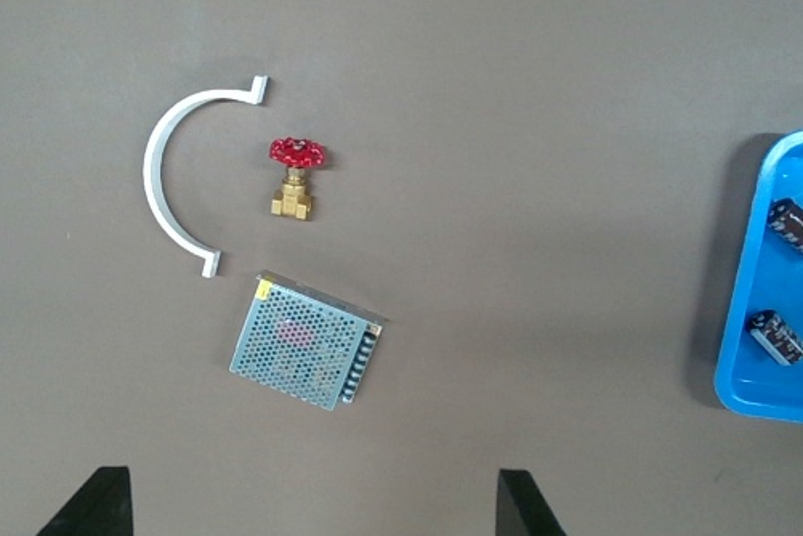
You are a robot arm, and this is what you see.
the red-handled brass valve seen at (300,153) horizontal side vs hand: left
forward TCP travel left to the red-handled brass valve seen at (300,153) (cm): 41.1
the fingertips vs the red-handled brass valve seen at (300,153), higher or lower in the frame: lower
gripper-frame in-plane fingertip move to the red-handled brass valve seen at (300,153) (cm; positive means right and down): -3.8, -13.1
